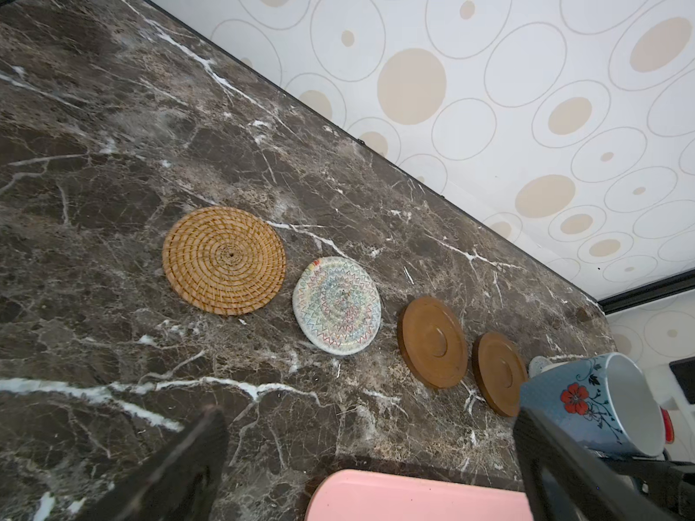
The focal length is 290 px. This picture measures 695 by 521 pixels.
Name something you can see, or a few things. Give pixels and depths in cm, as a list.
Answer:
- light blue cup (591, 402): 24.4 cm
- brown disc coaster (500, 374): 39.9 cm

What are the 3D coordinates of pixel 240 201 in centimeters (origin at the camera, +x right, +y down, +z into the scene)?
(-11.4, -5.9, 32.7)

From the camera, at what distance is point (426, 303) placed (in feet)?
1.263

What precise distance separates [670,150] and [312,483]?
68.0 cm

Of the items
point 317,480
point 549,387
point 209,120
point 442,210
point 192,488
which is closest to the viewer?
point 192,488

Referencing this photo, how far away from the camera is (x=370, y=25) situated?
0.393 meters

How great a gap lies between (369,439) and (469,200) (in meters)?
0.469

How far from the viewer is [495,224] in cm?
61.7

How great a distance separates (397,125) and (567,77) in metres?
0.251

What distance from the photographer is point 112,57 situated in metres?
0.327

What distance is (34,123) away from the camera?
0.871 feet

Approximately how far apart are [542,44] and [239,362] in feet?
1.681

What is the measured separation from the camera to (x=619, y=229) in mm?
568

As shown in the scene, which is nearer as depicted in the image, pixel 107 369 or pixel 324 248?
pixel 107 369

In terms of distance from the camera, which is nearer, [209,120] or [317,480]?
[317,480]

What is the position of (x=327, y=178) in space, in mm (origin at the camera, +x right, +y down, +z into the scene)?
(-25, -106, 407)

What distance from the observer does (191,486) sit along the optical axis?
82mm

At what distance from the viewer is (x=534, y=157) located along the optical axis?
0.491 meters
